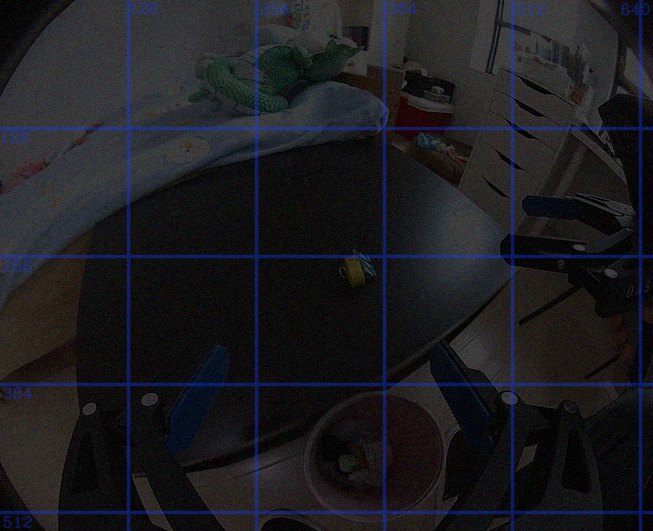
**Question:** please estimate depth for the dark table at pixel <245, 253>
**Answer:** Its depth is about 25.6 cm.

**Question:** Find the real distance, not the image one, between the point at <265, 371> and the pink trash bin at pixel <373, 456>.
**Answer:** Somewhere around 37.2 cm.

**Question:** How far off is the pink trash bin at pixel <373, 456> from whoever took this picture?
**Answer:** It's about 39.5 cm away.

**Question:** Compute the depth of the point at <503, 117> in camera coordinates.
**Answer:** Around 65.2 cm.

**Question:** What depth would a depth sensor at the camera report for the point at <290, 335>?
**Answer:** Estimated at 20.3 cm.

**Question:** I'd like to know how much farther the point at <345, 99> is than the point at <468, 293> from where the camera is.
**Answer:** That's about 20.2 cm.

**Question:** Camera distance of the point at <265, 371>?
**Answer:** It's about 18.2 cm away.

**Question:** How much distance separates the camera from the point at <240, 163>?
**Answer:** The depth is 38.3 cm.

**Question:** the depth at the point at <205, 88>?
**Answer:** 42.9 cm.

